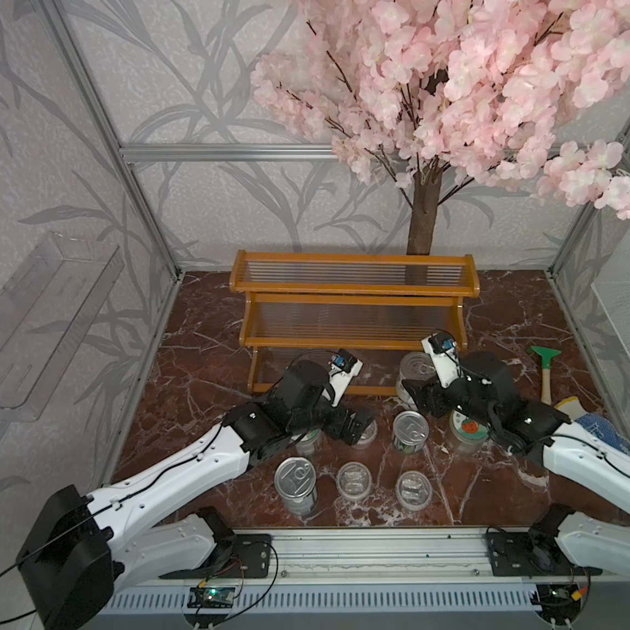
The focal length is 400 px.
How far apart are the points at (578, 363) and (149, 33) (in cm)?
122.3
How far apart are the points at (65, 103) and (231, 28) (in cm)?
36.7
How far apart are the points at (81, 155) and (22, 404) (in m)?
0.562
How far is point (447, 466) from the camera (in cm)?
86.1
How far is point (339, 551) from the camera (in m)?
0.768
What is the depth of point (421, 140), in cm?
62.3
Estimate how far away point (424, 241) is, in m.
0.902
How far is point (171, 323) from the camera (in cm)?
110.9
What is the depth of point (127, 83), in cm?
86.0
